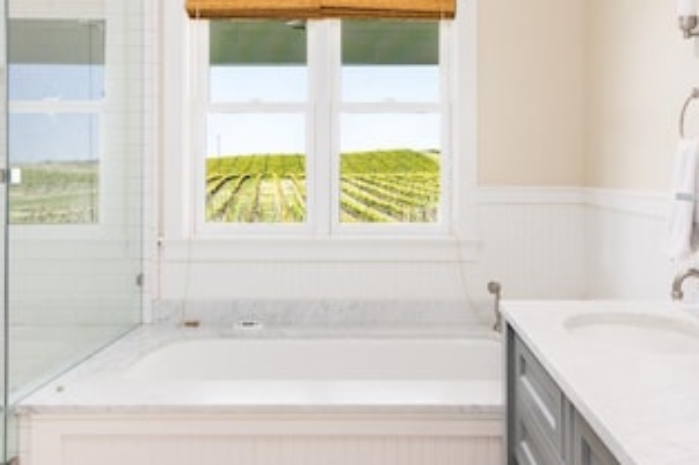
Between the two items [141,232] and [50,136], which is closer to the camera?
[50,136]

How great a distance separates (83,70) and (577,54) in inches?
78.6

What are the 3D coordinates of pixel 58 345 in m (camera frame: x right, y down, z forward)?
(-0.99, 0.39, 2.97)

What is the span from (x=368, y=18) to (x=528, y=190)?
101cm

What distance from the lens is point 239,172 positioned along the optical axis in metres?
3.74

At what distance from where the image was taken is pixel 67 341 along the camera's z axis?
3.04m

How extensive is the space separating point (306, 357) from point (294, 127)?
3.31 ft

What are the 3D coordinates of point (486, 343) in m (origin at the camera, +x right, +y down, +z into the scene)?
(0.55, 0.44, 3.34)

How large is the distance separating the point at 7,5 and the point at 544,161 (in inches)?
84.5

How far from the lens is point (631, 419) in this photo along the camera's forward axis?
4.02ft

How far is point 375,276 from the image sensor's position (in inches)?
144

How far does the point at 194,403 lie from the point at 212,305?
1152 mm

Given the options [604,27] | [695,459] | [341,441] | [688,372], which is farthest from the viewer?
[604,27]

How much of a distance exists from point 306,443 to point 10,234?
3.63ft

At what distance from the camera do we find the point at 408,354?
11.1 feet

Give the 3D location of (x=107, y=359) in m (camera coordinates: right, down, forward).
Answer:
(-0.87, 0.46, 3.12)

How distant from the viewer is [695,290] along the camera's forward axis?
2.34m

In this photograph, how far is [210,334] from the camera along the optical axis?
11.4 feet

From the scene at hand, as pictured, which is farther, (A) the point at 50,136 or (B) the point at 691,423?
(A) the point at 50,136

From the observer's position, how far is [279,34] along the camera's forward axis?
3708mm

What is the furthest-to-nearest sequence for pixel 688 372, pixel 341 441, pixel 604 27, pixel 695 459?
pixel 604 27
pixel 341 441
pixel 688 372
pixel 695 459

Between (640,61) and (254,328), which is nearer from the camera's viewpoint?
(640,61)

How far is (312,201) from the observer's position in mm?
3703
